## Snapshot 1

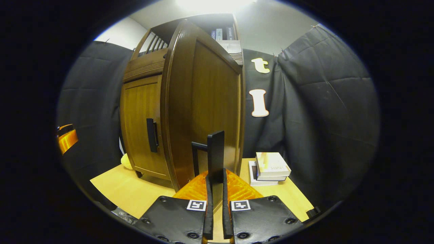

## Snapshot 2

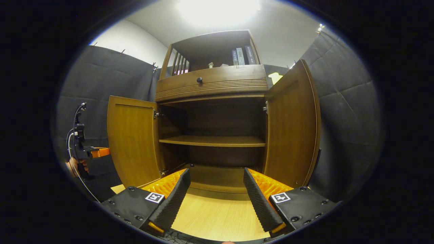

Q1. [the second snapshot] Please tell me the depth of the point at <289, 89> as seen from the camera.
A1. 190 millimeters

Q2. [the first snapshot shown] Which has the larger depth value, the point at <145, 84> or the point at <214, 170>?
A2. the point at <145, 84>

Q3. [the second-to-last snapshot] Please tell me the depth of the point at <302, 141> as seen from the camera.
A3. 688 millimeters

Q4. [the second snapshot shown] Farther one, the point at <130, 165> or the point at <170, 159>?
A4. the point at <170, 159>

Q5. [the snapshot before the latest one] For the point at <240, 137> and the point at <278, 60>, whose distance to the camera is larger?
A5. the point at <278, 60>

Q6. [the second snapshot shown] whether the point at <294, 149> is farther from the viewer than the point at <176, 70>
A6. no

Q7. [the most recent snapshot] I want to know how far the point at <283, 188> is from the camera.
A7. 76 millimeters

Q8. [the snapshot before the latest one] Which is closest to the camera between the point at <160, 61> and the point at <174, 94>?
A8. the point at <174, 94>

